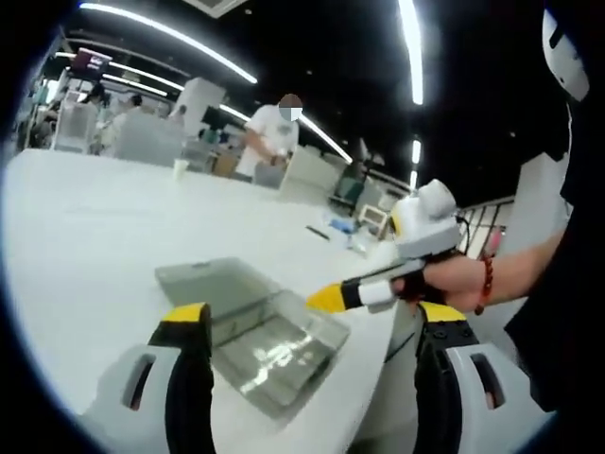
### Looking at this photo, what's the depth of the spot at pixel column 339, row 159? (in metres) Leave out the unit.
5.820

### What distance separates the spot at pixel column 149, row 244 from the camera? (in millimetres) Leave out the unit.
285

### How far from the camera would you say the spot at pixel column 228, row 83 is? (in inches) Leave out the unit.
159.3

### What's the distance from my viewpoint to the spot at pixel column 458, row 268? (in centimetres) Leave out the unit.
15.9

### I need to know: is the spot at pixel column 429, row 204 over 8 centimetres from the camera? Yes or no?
yes

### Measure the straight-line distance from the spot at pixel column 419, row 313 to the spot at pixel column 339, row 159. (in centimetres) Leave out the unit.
608.6

